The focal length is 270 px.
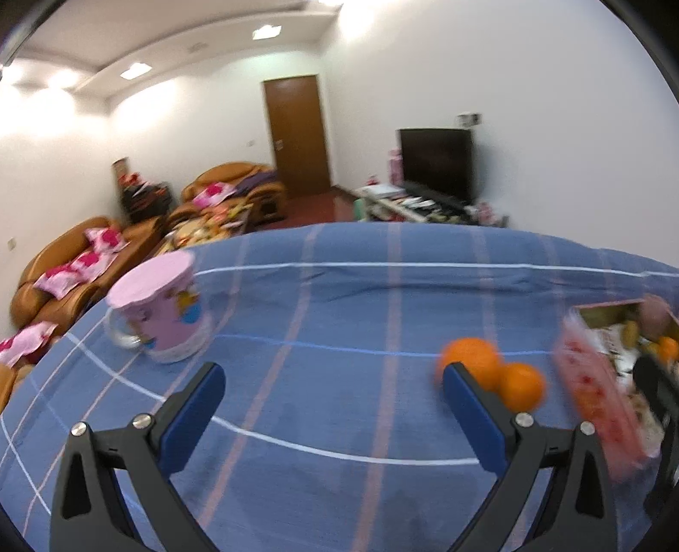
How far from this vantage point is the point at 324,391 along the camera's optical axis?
18.0 cm

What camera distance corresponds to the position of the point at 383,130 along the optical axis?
231.0cm

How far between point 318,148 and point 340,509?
4.41 metres

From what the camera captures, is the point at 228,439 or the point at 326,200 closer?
the point at 228,439

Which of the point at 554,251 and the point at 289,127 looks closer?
the point at 554,251

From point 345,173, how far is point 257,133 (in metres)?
1.52

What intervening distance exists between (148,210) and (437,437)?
13.254ft

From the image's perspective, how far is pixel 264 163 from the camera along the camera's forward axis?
12.246 feet

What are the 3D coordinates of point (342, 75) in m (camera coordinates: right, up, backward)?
(0.063, 2.647, -2.742)

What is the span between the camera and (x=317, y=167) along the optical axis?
13.282ft

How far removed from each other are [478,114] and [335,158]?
3.01m

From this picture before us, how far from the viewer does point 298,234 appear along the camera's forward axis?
0.974 feet

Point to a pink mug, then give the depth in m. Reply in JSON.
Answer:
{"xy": [162, 314], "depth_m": 0.192}

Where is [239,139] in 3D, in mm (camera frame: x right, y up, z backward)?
(-1514, 2122, -3445)

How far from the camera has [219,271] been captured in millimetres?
309

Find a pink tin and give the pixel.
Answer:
[598,396]

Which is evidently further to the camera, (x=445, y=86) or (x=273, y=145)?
(x=273, y=145)

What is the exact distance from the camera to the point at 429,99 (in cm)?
152.0

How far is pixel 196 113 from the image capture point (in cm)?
302.7
